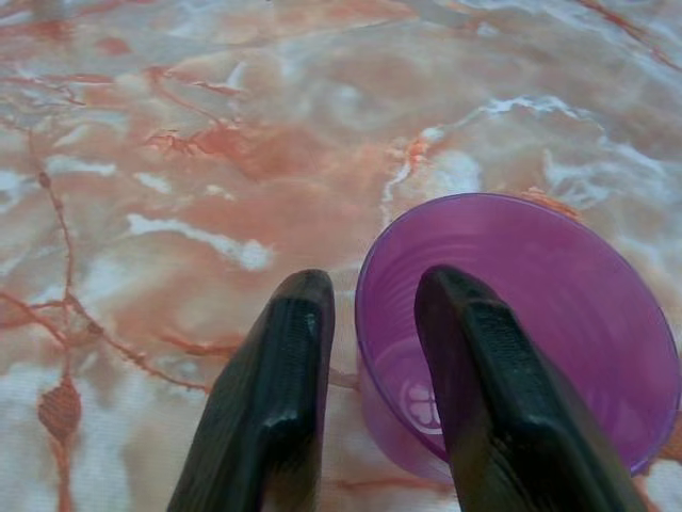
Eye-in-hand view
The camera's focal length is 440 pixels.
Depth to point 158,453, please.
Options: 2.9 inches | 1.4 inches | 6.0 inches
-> 6.0 inches
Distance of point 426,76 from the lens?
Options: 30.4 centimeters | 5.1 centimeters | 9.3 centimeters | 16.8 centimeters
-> 30.4 centimeters
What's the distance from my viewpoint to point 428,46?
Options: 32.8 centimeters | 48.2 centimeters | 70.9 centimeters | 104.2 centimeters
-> 32.8 centimeters
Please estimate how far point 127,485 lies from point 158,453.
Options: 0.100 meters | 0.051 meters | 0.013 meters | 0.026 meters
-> 0.013 meters
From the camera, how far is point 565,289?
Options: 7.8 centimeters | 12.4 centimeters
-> 12.4 centimeters
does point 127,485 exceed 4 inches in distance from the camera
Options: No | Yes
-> Yes
